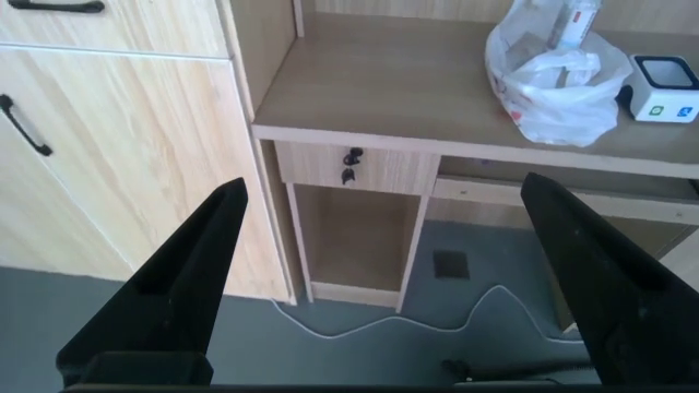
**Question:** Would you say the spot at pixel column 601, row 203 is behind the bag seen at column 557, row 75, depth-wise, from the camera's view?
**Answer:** yes

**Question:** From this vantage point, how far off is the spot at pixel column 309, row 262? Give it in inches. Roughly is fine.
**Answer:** approximately 37 in

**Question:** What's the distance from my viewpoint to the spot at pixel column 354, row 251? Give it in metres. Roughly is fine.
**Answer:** approximately 1.06 m

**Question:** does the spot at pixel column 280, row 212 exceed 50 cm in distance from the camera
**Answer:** yes

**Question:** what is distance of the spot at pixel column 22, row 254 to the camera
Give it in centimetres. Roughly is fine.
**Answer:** approximately 98 cm

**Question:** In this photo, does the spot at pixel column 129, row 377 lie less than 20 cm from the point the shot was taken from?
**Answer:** yes

